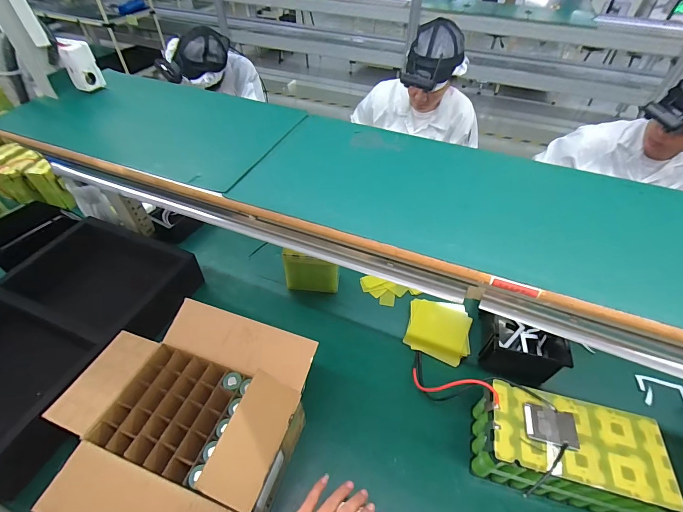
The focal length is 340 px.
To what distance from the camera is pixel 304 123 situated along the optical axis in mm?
673

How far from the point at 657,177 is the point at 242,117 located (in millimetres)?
1194

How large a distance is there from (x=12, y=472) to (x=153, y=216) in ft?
2.097

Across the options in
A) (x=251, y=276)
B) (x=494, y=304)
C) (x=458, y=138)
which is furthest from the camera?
(x=458, y=138)

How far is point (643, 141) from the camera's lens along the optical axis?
969mm

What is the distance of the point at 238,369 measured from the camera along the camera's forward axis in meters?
0.625

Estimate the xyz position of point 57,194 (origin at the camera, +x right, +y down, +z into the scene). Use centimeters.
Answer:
(-94.1, -20.3, 112.8)

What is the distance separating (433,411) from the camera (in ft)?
2.328

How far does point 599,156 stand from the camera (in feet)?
3.412

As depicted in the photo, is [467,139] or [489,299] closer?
[489,299]

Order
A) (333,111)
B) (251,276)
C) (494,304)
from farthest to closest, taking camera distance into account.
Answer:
(333,111) > (251,276) > (494,304)

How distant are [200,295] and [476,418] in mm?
715

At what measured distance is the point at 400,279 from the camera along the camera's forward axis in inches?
20.62

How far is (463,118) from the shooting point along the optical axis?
116.4 cm

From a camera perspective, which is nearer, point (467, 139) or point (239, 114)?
point (239, 114)

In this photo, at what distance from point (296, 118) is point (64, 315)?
712 mm

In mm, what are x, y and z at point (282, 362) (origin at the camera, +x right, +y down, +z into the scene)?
(-108, 194, 620)

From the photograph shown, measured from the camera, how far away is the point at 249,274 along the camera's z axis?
968 millimetres

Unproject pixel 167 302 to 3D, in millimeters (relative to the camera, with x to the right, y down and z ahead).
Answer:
(-409, 111, 800)

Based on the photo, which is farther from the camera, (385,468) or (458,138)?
(458,138)

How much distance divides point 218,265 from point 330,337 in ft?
1.309

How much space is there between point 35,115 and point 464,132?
1.176m

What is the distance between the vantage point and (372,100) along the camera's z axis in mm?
1241
